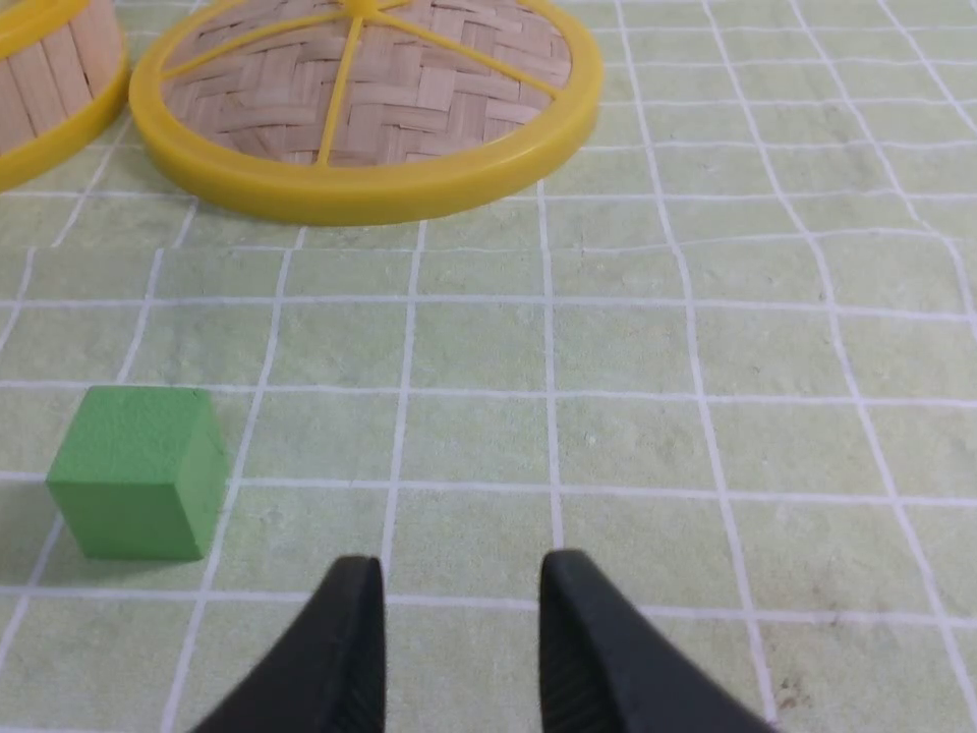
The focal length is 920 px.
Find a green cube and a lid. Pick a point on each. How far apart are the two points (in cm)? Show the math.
Green cube: at (141, 467), depth ≈ 23.8 cm
Lid: at (362, 112), depth ≈ 38.7 cm
Offset in the image plane ≈ 14.3 cm
Depth offset = 38.7 - 23.8 = 14.9 cm
Total distance = √(offset in the image plane² + depth offset²) = √(14.3² + 14.9²) = 20.7 cm
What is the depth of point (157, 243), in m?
0.369
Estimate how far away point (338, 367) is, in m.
0.312
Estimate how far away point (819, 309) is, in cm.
32.1
